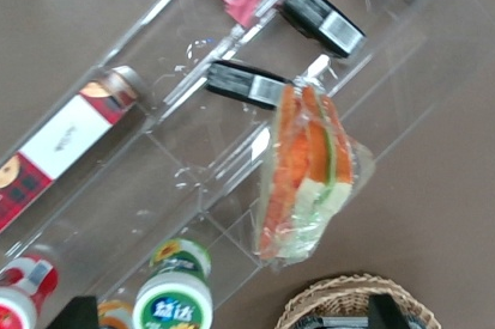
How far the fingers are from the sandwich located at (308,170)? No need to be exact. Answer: Around 15 cm
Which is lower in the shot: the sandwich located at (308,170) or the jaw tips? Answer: The jaw tips
